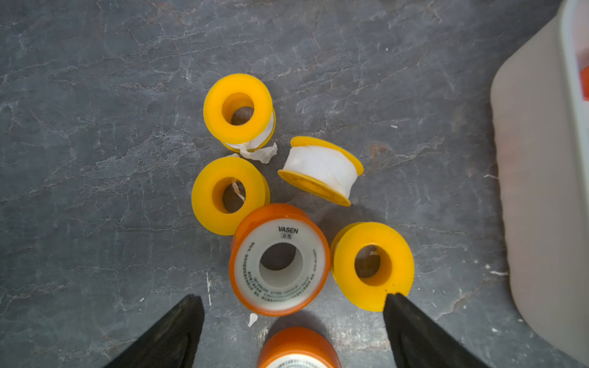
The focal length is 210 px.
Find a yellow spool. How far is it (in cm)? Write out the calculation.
Position in the image: (225, 170)
Edge pixels: (197, 219), (256, 168)
Apparent size = √((256 - 197)² + (219 - 168)²) = 78 px
Real size ≈ 5.8 cm
Depth = focal length × real size / apparent size = 210 × 5.8 / 78 = 15.6 cm
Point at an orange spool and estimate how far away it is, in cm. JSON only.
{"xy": [297, 348], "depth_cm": 14.7}
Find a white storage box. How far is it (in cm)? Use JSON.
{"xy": [537, 95], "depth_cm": 14.0}
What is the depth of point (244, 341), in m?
0.171
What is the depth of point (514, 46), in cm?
19.0
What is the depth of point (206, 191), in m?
0.162
